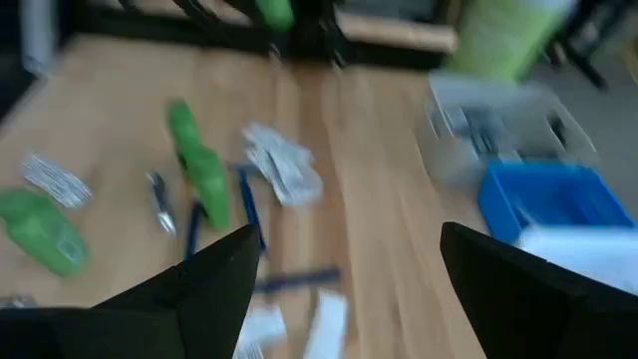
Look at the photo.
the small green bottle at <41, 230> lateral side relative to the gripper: left
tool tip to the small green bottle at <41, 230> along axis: 114 millimetres
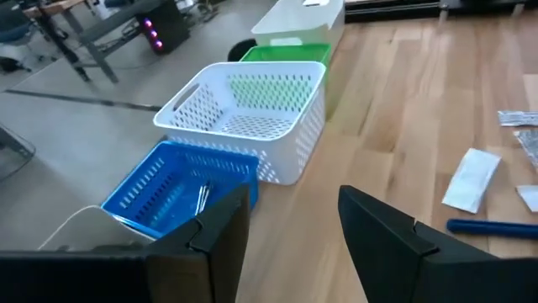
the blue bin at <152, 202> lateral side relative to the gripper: left
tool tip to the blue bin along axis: 206 millimetres
